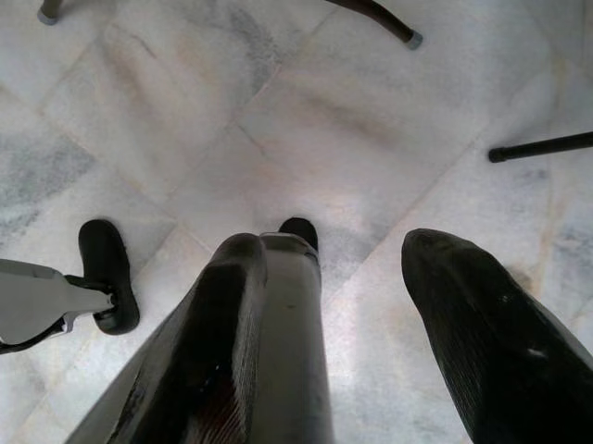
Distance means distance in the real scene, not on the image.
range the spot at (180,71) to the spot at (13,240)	0.408 meters
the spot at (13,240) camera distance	0.642 meters
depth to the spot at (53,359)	0.641 meters
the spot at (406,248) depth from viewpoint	0.103 meters
